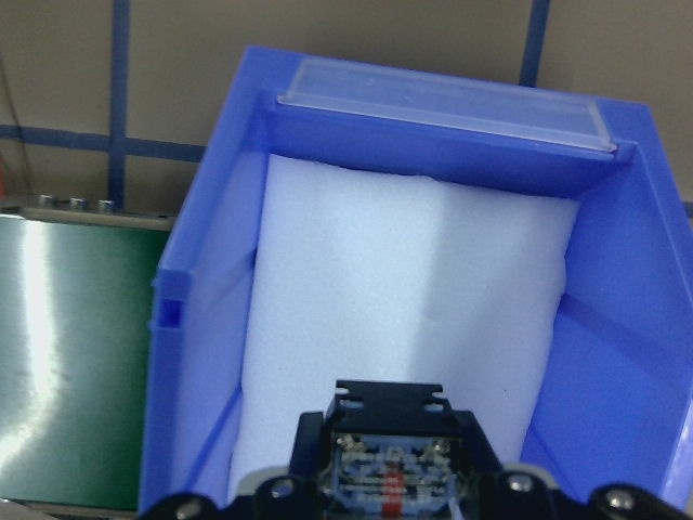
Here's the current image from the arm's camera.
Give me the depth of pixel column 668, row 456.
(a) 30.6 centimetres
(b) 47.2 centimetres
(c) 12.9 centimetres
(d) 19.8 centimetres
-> (d) 19.8 centimetres
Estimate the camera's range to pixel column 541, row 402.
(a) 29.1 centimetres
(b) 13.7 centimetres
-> (a) 29.1 centimetres
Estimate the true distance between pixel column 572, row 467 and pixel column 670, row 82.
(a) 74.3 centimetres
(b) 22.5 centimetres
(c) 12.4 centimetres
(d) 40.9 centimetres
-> (b) 22.5 centimetres
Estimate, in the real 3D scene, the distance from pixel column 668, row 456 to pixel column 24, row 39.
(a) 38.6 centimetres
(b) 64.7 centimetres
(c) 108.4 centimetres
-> (a) 38.6 centimetres
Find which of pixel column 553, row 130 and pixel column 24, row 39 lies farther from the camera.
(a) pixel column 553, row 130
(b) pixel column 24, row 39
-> (b) pixel column 24, row 39
